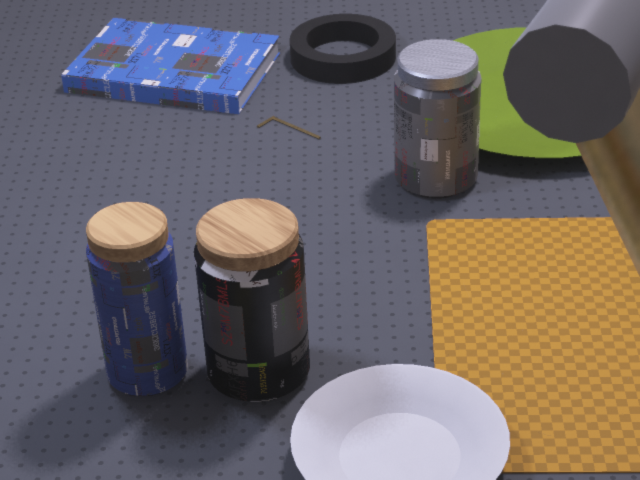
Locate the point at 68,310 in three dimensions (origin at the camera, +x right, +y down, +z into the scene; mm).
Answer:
(-203, 57, 1105)

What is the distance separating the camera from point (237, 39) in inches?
56.43

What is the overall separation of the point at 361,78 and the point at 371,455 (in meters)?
0.540

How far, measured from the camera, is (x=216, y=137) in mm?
1314

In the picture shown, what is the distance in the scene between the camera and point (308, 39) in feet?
4.713

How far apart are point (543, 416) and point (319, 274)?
0.241 metres

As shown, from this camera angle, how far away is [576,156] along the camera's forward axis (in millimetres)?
1264

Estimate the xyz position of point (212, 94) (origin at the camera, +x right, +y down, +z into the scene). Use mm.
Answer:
(-106, -143, 1344)

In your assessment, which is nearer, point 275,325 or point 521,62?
point 521,62

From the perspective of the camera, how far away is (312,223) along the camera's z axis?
46.91 inches

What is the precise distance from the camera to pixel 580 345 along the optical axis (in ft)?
3.426

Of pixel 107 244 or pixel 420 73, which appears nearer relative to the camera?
pixel 107 244

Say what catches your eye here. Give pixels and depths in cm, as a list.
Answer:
- jar [252,299]: 94.4 cm

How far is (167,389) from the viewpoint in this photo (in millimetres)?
1013

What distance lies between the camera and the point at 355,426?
0.975m

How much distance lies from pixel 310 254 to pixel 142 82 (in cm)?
31.9

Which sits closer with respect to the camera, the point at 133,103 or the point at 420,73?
the point at 420,73

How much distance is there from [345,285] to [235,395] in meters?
0.163
